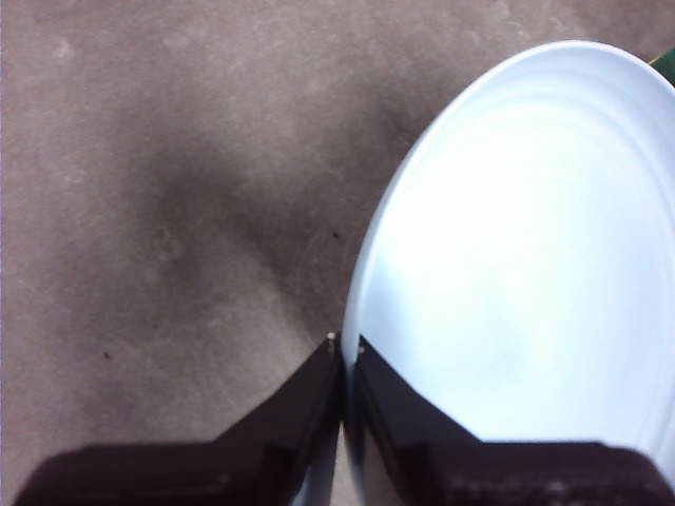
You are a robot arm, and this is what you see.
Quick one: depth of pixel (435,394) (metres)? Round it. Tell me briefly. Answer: The distance between the lens and pixel (435,394) is 0.17 m.
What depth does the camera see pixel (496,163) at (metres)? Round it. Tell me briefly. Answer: The camera sees pixel (496,163) at a depth of 0.17 m.
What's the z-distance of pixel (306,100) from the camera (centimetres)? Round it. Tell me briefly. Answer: The depth of pixel (306,100) is 33 cm.
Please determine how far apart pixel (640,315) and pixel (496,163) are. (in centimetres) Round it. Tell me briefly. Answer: The actual distance between pixel (640,315) and pixel (496,163) is close to 10 cm.
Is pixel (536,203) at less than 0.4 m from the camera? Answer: yes
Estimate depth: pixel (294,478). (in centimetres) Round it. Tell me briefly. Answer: Looking through the camera, pixel (294,478) is about 7 cm away.
